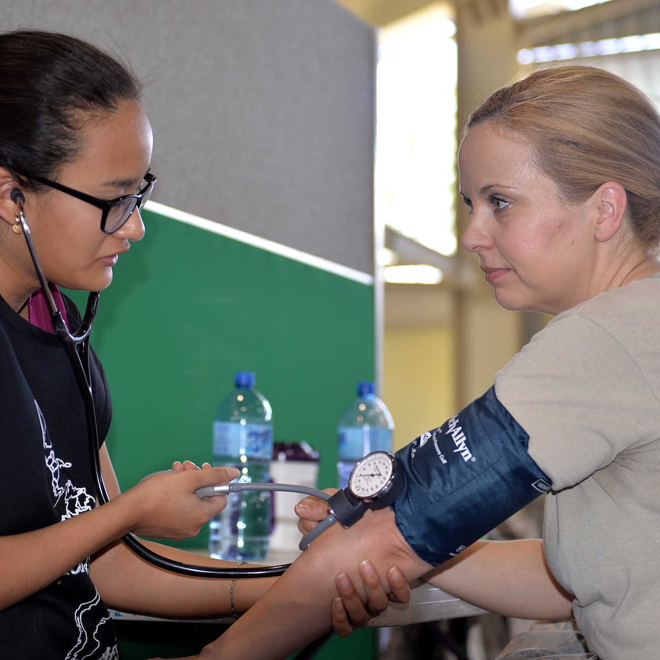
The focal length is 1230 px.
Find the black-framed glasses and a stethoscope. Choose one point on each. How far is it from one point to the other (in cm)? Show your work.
Black-framed glasses: at (108, 206), depth ≈ 101.7 cm
Stethoscope: at (341, 505), depth ≈ 107.4 cm
Offset across the image ≈ 32.0 cm
Depth offset = 107.4 − 101.7 = 5.7 cm
Total distance = √(offset across the image² + depth offset²) = √(32.0² + 5.7²) = 32.5 cm
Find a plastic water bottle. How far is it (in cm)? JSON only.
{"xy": [252, 463], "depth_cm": 165.7}
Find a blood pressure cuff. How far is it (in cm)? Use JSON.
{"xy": [465, 479], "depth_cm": 97.8}
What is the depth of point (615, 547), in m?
0.966
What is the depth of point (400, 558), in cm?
105.2
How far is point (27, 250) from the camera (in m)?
1.014
